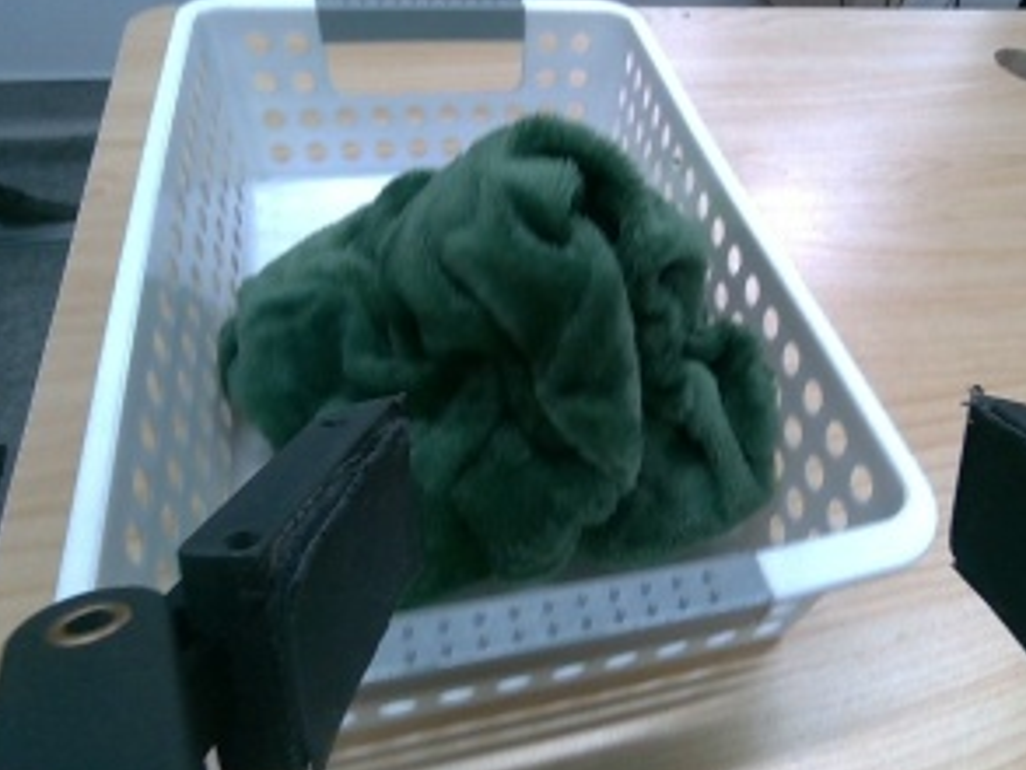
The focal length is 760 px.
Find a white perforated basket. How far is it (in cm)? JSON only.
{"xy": [278, 148], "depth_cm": 31.6}
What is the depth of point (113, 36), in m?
1.26
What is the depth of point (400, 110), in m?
0.32
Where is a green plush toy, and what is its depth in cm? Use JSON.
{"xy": [495, 299], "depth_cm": 17.3}
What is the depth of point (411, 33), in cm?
29.8
